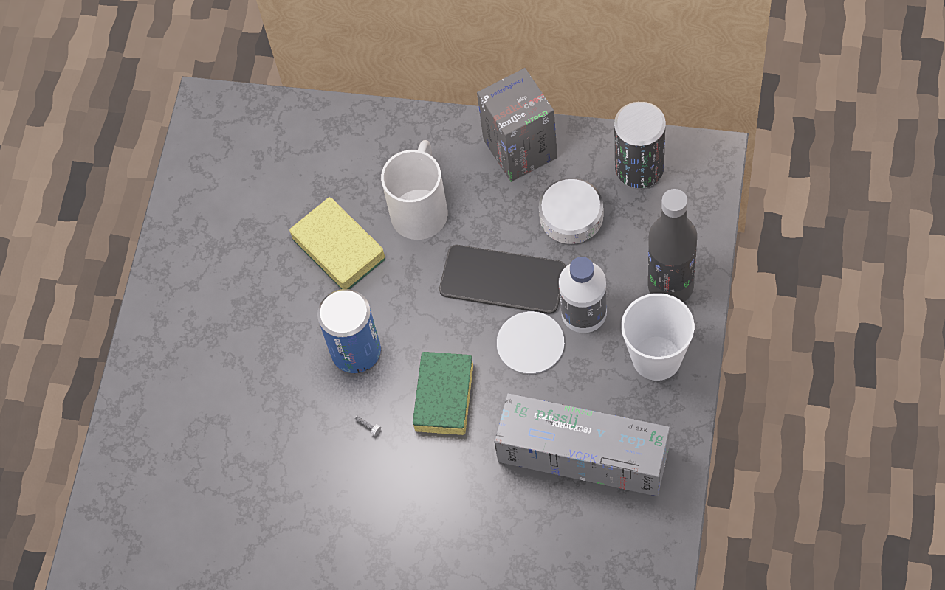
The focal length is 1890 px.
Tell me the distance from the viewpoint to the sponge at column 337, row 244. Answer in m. About 2.49 meters from the camera.
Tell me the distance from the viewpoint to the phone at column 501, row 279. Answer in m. About 2.48 meters from the camera.
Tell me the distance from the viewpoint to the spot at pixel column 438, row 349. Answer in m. About 2.45 meters from the camera.
